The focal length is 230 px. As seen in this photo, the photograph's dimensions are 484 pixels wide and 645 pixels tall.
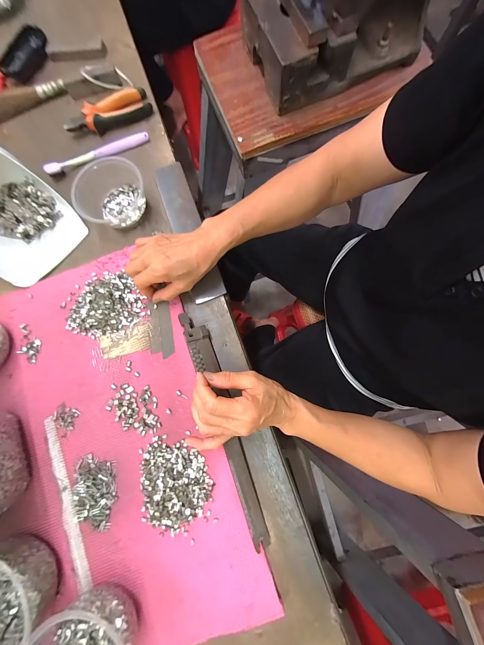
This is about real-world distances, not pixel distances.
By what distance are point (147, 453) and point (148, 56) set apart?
129.0cm

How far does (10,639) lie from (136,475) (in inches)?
7.19

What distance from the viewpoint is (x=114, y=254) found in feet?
1.218

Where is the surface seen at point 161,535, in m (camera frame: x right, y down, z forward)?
(-0.103, 0.273, 0.301)

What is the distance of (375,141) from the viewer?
26.1 cm

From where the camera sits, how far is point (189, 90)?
0.910 metres

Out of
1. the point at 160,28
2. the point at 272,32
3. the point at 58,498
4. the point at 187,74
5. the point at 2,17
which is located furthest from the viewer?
the point at 187,74

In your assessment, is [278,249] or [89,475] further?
[278,249]

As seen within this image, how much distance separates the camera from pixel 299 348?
23.24 inches

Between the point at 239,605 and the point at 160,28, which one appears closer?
the point at 239,605

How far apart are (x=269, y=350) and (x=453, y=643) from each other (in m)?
0.690

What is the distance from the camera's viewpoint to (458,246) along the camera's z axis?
7.41 inches

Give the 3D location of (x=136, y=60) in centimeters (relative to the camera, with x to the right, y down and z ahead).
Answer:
(-20.1, -49.9, 44.6)

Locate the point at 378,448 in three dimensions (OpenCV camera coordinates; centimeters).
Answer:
(16.6, 15.4, 28.6)

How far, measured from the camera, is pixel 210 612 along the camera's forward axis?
284mm

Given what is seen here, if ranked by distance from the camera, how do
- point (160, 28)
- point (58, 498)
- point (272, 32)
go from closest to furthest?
point (58, 498) → point (272, 32) → point (160, 28)

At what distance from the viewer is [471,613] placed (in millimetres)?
303

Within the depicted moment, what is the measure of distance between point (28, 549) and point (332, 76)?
83.4 cm

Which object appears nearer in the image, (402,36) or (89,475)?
(89,475)

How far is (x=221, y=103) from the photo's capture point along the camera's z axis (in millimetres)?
464

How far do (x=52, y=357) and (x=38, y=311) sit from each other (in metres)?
0.077

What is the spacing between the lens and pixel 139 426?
0.323m

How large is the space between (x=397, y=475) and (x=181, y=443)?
0.273 meters
